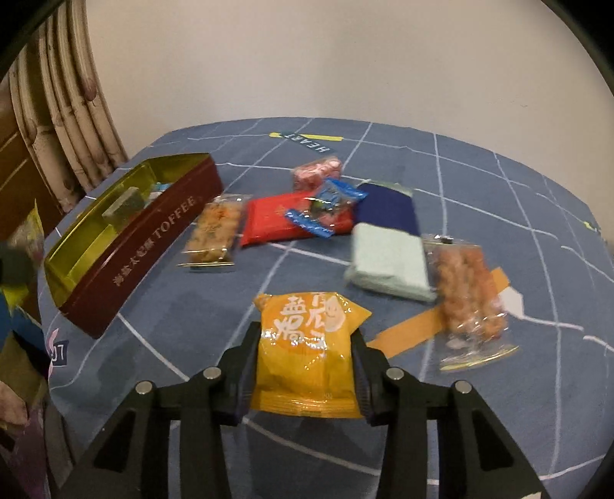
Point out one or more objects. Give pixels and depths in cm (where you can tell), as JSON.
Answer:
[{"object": "blue wrapper", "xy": [326, 209], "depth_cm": 17.5}, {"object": "orange packet", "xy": [307, 357], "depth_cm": 9.3}, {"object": "red packet", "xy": [269, 223], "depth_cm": 19.5}, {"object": "pink sweet", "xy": [317, 173], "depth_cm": 21.3}, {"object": "navy-and-mint bar", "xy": [388, 246], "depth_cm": 15.6}, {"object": "clear cracker bag", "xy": [213, 234]}]

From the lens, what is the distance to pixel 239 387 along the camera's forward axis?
2.84 inches

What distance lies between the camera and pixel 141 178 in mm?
297

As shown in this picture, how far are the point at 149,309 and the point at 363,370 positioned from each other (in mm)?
175

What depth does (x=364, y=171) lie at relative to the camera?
10.31 inches

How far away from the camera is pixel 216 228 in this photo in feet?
0.635

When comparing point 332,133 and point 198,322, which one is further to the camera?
point 332,133

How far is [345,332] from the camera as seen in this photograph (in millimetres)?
99

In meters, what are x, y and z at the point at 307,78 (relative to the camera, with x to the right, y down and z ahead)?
(0.009, -0.379, 0.369)

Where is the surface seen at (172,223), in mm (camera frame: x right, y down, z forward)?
(-132, -42, 210)

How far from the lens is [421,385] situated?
6.8 cm

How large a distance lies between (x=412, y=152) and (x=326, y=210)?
0.223 metres

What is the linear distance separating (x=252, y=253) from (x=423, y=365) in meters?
0.151

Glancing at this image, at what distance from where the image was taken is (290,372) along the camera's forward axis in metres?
0.092

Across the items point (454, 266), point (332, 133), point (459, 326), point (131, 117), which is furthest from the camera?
point (131, 117)

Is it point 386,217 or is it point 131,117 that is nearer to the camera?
point 386,217

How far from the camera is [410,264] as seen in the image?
147 mm

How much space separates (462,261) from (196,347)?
7.71 inches
